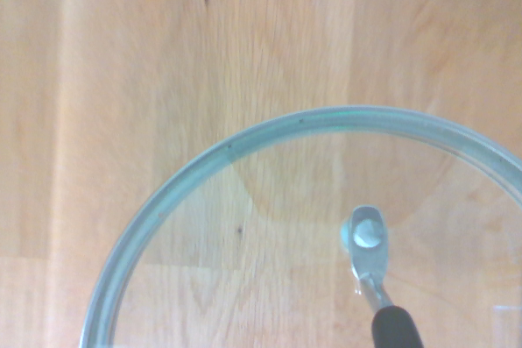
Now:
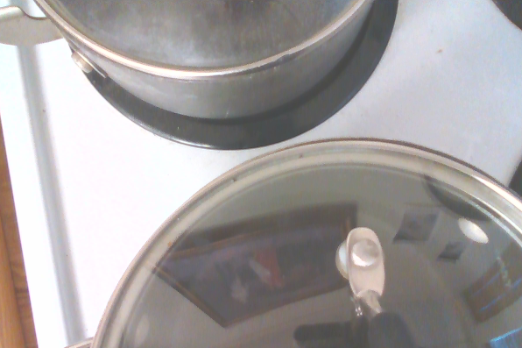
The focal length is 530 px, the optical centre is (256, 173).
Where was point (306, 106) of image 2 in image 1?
out of view
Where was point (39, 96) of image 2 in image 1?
out of view
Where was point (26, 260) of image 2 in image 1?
out of view
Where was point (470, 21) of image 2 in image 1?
out of view
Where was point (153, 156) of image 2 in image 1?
out of view
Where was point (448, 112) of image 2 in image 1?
out of view
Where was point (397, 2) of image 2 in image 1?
out of view
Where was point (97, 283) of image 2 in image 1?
out of view
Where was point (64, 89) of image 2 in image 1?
out of view
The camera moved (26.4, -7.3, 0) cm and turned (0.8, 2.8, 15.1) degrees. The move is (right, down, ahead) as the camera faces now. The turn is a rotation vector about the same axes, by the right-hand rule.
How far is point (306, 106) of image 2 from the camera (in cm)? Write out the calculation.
In image 1: out of view, so can't triangulate
Estimated depth ≈ 30.0 cm
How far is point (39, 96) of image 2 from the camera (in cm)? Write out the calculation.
In image 1: out of view, so can't triangulate
Estimated depth ≈ 30.2 cm
